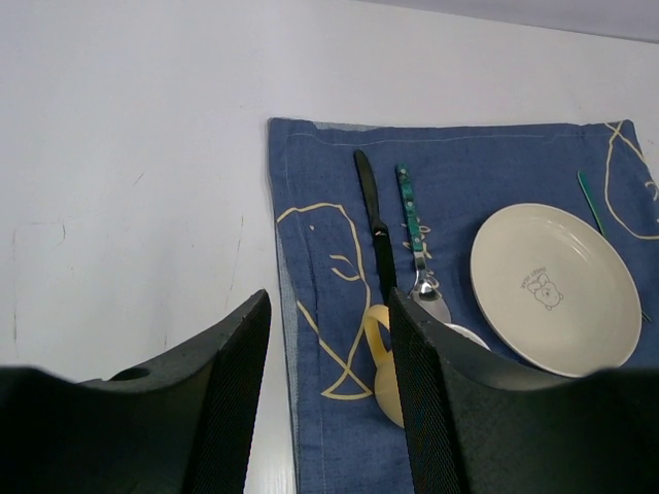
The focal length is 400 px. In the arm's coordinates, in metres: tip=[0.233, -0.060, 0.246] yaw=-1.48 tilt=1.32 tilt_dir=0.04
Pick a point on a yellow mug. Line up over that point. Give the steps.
Yellow mug: at (376, 316)
Spot straight below the gripper: (285, 378)
Gap right in the picture ≈ 0.064 m
Gap up in the picture ≈ 0.036 m
Picture right, in the arm's axes = (cos(yaw), sin(yaw)) = (cos(-1.48), sin(-1.48)) = (0.091, -0.996)
Picture up, in the arm's axes = (-sin(yaw), cos(yaw)) = (0.996, 0.091)
Move = gap right × picture right + gap up × picture up = 0.064 × (0.091, -0.996) + 0.036 × (0.996, 0.091) = (0.042, -0.060) m
Target = tip + move = (0.233, -0.060) + (0.042, -0.060) = (0.275, -0.120) m
Length of the move = √(0.042² + (-0.060)²) = 0.073 m
Lined up already (within 0.02 m)? 0.073 ≥ 0.02, so no
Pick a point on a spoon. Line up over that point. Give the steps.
Spoon: at (424, 293)
Spot straight below the gripper: (285, 378)
Gap right in the picture ≈ 0.137 m
Gap up in the picture ≈ 0.083 m
Picture right, in the arm's axes = (cos(yaw), sin(yaw)) = (cos(-1.48), sin(-1.48)) = (0.091, -0.996)
Picture up, in the arm's axes = (-sin(yaw), cos(yaw)) = (0.996, 0.091)
Move = gap right × picture right + gap up × picture up = 0.137 × (0.091, -0.996) + 0.083 × (0.996, 0.091) = (0.095, -0.129) m
Target = tip + move = (0.233, -0.060) + (0.095, -0.129) = (0.328, -0.189) m
Length of the move = √(0.095² + (-0.129)²) = 0.160 m
Lined up already (within 0.02 m)? 0.160 ≥ 0.02, so no
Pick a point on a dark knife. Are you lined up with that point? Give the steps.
Dark knife: at (378, 228)
Spot straight below the gripper: (285, 378)
Gap right in the picture ≈ 0.093 m
Gap up in the picture ≈ 0.154 m
Picture right, in the arm's axes = (cos(yaw), sin(yaw)) = (cos(-1.48), sin(-1.48)) = (0.091, -0.996)
Picture up, in the arm's axes = (-sin(yaw), cos(yaw)) = (0.996, 0.091)
Move = gap right × picture right + gap up × picture up = 0.093 × (0.091, -0.996) + 0.154 × (0.996, 0.091) = (0.162, -0.079) m
Target = tip + move = (0.233, -0.060) + (0.162, -0.079) = (0.395, -0.139) m
Length of the move = √(0.162² + (-0.079)²) = 0.180 m
Lined up (within 0.02 m)? 0.180 ≥ 0.02, so no
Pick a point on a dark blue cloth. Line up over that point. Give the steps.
Dark blue cloth: at (470, 172)
Spot straight below the gripper: (285, 378)
Gap right in the picture ≈ 0.215 m
Gap up in the picture ≈ 0.244 m
Picture right, in the arm's axes = (cos(yaw), sin(yaw)) = (cos(-1.48), sin(-1.48)) = (0.091, -0.996)
Picture up, in the arm's axes = (-sin(yaw), cos(yaw)) = (0.996, 0.091)
Move = gap right × picture right + gap up × picture up = 0.215 × (0.091, -0.996) + 0.244 × (0.996, 0.091) = (0.263, -0.192) m
Target = tip + move = (0.233, -0.060) + (0.263, -0.192) = (0.496, -0.252) m
Length of the move = √(0.263² + (-0.192)²) = 0.326 m
Lined up already (within 0.02 m)? 0.326 ≥ 0.02, so no
